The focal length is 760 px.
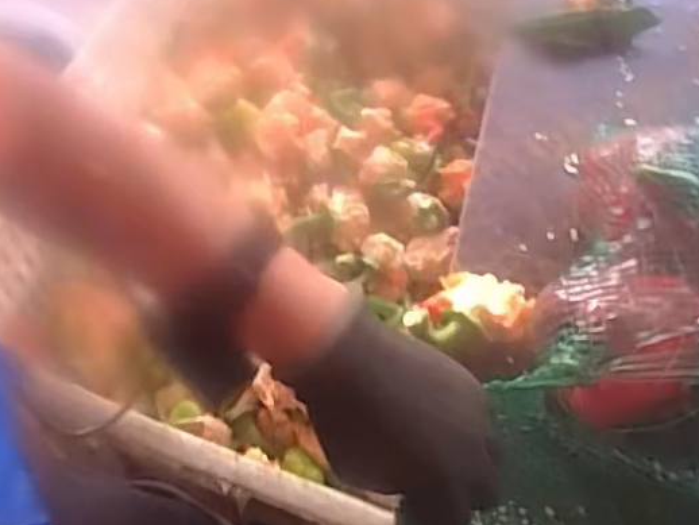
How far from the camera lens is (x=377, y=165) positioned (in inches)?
26.87

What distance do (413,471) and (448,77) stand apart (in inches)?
18.75

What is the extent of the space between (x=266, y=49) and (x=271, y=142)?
12.2 cm

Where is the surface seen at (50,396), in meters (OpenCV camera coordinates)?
(-0.195, 0.088, 0.483)

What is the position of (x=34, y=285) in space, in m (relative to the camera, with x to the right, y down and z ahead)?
(-0.284, 0.022, 0.659)

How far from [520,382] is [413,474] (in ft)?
0.292

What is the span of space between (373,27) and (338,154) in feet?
0.787

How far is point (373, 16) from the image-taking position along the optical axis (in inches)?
33.88

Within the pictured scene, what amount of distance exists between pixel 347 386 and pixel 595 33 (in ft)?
1.244

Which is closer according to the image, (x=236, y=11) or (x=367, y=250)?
(x=367, y=250)

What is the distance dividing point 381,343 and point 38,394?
24.0 cm

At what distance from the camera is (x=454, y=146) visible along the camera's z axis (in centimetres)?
73.3

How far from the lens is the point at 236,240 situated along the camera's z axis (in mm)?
370

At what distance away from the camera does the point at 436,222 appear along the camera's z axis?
65.0 centimetres

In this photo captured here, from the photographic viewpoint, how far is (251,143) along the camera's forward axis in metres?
0.681

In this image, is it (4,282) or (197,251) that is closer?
(197,251)

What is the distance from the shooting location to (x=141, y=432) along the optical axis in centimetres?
48.9

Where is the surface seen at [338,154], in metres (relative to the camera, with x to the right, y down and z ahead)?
(-0.012, -0.095, 0.676)

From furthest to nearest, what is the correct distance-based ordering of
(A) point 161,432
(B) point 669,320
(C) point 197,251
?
(A) point 161,432 → (B) point 669,320 → (C) point 197,251

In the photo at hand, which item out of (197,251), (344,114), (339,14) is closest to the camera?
(197,251)

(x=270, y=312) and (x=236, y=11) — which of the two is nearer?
(x=270, y=312)

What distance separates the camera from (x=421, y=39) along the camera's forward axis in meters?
0.815

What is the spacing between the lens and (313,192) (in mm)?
656
